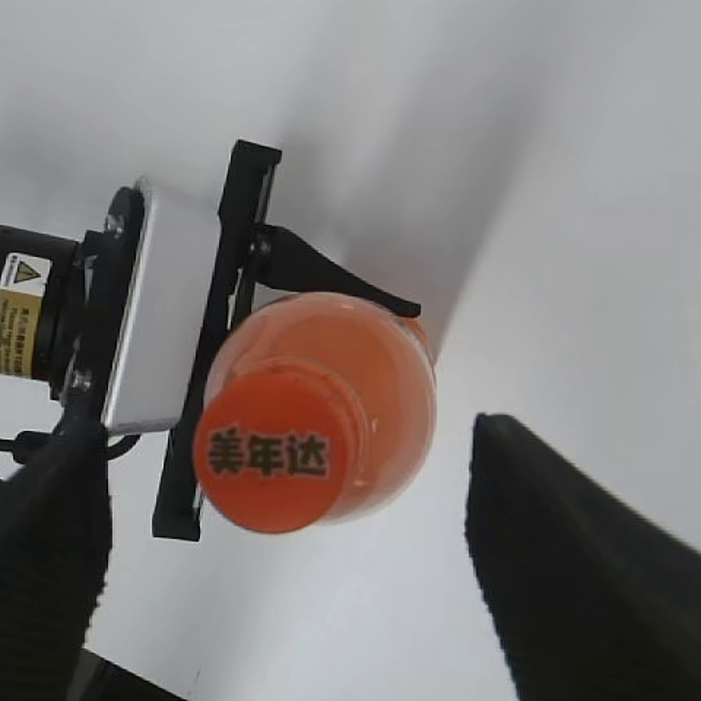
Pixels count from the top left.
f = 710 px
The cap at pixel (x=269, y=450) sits 8 millimeters from the gripper's fingertips.
